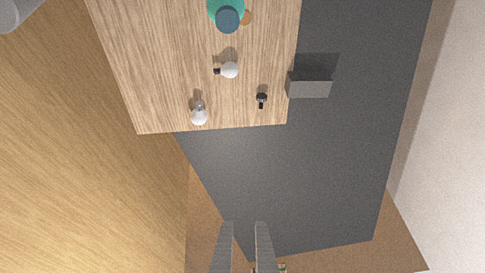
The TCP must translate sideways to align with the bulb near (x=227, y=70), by 0.030 m to the left.
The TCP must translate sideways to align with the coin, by 0.005 m to the right.
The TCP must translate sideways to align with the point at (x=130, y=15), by 0.185 m to the left.
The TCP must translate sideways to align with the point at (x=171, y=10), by 0.118 m to the left.
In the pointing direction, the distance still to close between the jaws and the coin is 0.423 m.
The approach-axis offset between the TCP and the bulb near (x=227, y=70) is 0.407 m.
